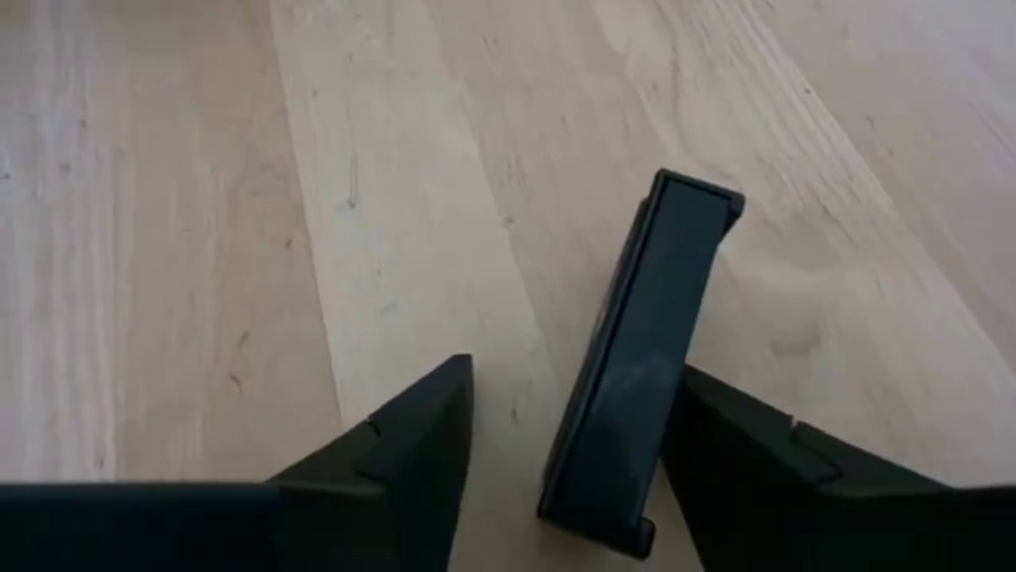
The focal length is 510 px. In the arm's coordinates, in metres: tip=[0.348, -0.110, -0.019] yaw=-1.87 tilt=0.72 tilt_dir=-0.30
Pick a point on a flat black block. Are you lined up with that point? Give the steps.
Flat black block: pixel (645, 374)
Going straight down, the gripper lands at: (560, 375)
Offset right in the picture ≈ 0.010 m
Offset up in the picture ≈ -0.005 m
Picture right, in the arm's axes = (cos(yaw), sin(yaw)) = (cos(-1.87), sin(-1.87)) = (-0.295, -0.956)
Picture up, in the arm's axes = (-sin(yaw), cos(yaw)) = (0.956, -0.295)
Move = offset right * picture right + offset up * picture up = 0.010 * (-0.295, -0.956) + (-0.005) * (0.956, -0.295) = (-0.008, -0.008) m
Goal = tip + move = (0.348, -0.110) + (-0.008, -0.008) = (0.340, -0.118) m
Distance to move = sqrt((-0.008)^2 + (-0.008)^2) = 0.011 m
Lined up (within 0.02 m)? 0.011 < 0.02, so yes
